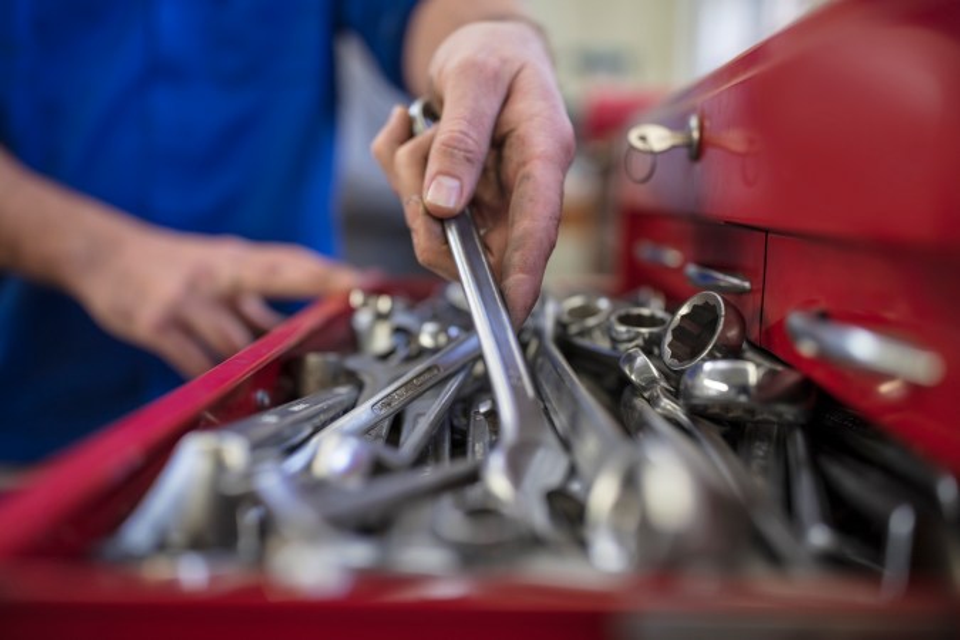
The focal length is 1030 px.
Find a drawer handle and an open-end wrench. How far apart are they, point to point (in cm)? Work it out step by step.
Drawer handle: pixel (864, 349), depth: about 42.5 cm
Open-end wrench: pixel (508, 377), depth: about 49.4 cm
Gap across the image: about 14.6 cm
Depth gap = 49.4 - 42.5 = 6.9 cm
Straight-line distance = sqrt(gap across the image^2 + depth gap^2) = sqrt(14.6^2 + 6.9^2) = 16.1 cm
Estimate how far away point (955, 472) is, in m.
0.411
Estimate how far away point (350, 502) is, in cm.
39.4
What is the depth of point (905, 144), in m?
0.414
